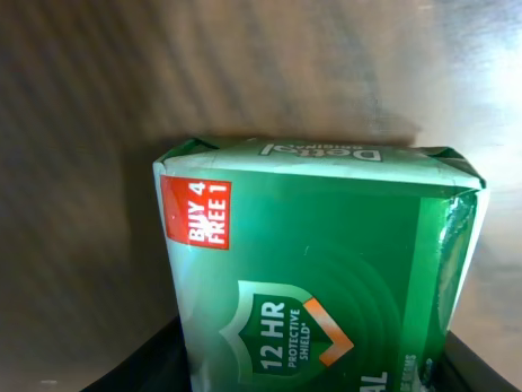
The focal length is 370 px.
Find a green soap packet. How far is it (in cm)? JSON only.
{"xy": [321, 232], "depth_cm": 5.8}
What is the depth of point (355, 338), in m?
0.063
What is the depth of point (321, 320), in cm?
6.2
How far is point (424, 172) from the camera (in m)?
0.056
